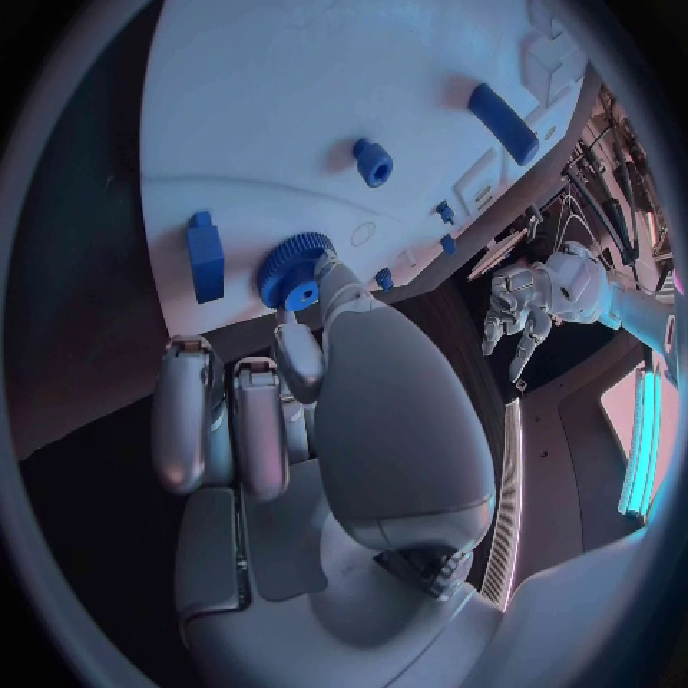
In this image, the spot at pixel [392, 238] is behind the toothed gear located at [294, 271] by roughly 2.3 inches.
The segment joining the blue block located at [205, 257] and the spot at pixel [381, 208] has a length of 4.1 inches.
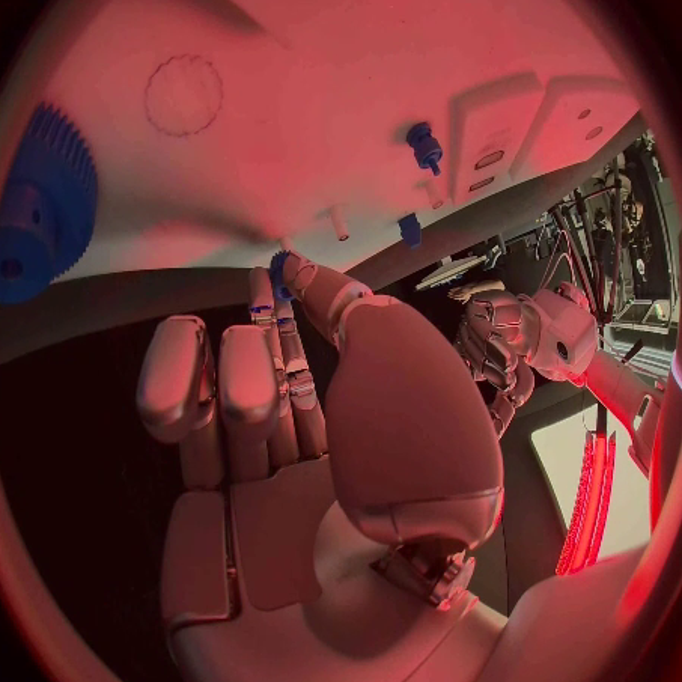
In this image, the spot at pixel [478, 252] is behind the board located at [325, 116] by roughly 46.5 inches.
The segment joining the spot at pixel [237, 187] and the board located at [325, 116] has a length of 1.8 inches.
